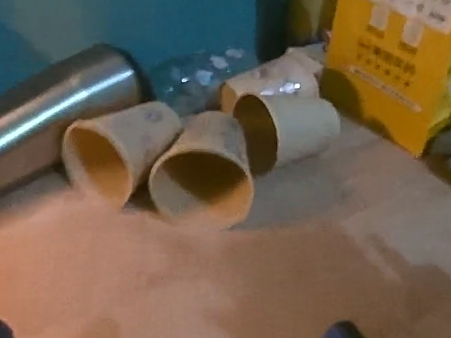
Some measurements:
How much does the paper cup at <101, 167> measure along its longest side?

8.8 centimeters

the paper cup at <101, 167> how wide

5.9 centimeters

